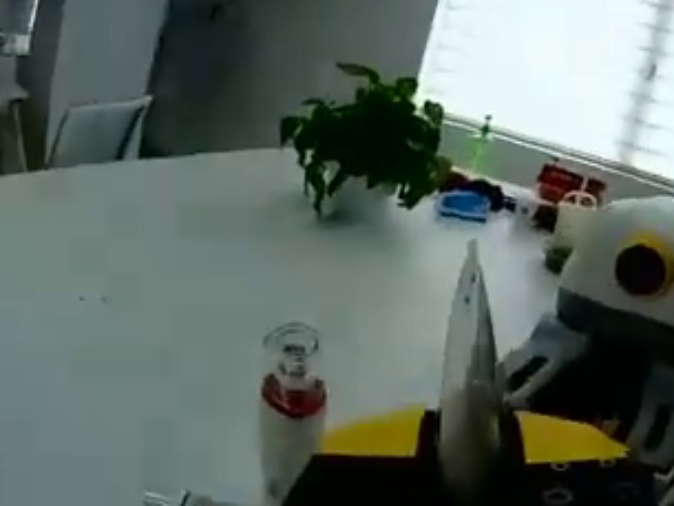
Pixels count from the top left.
Question: For my depth test, please say which of the point at (515, 5) and the point at (155, 228) is the farther object. Reply in plain English.
Answer: I think the point at (515, 5).

Question: What's the depth to the point at (535, 111)? Give it in meters. Reply in plain English.
Answer: Estimated at 2.20 m.

Question: Tell me if the point at (275, 51) is beyond 1 m from the camera.
Answer: Yes.

Question: Distance between the point at (272, 18) and the point at (155, 228) please
Give it in meters. Reply in plain English.
Answer: ~2.55 m

